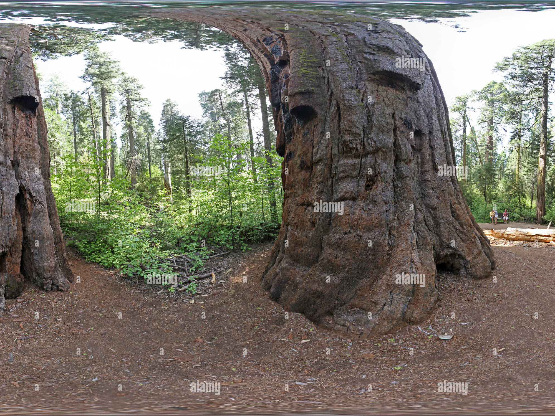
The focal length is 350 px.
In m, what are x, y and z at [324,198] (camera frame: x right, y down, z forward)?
(0.77, -0.15, 5.55)

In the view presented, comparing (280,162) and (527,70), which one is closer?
(527,70)

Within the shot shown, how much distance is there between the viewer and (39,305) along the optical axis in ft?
18.0

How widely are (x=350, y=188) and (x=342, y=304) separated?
5.57 feet

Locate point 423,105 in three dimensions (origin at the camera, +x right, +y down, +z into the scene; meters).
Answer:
(2.42, -1.70, 5.56)

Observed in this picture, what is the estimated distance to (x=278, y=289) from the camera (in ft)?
19.4

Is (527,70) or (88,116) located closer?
(527,70)

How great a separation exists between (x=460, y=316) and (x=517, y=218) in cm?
1525

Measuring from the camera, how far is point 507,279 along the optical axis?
5327 mm

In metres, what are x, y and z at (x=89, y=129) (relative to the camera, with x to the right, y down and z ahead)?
(-4.69, -2.00, 9.84)

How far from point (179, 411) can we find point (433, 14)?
2633 millimetres

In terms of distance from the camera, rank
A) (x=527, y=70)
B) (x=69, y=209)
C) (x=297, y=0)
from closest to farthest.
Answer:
(x=297, y=0)
(x=527, y=70)
(x=69, y=209)

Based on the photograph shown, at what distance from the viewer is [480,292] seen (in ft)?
16.6

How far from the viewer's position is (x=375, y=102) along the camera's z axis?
5.21 m

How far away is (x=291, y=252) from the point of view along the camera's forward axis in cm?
600

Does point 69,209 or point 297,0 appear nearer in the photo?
point 297,0

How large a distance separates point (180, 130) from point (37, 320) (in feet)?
25.1

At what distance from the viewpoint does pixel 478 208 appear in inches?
655

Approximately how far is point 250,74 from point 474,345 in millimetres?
7680

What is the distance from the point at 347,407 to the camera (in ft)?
7.15

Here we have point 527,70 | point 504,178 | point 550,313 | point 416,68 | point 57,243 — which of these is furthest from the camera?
point 504,178

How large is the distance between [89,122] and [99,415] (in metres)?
8.80

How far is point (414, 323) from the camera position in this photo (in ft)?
15.1
